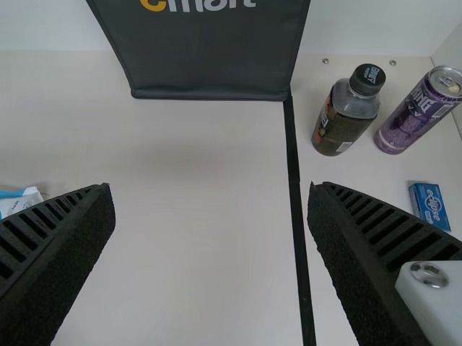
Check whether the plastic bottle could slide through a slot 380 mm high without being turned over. Yes.
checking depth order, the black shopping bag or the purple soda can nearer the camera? The purple soda can.
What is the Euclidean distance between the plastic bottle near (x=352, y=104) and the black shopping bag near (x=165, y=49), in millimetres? Approximately 287 mm.
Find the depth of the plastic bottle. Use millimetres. Approximately 380 mm.
